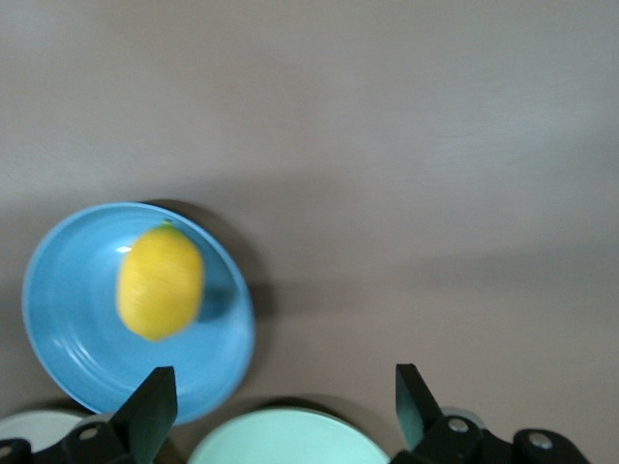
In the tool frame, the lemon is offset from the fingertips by ninety-seven millimetres left, seven millimetres up and one hundred seven millimetres forward.
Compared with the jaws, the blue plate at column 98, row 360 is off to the left.
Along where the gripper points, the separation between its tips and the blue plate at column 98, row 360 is one hundred sixty-eight millimetres.
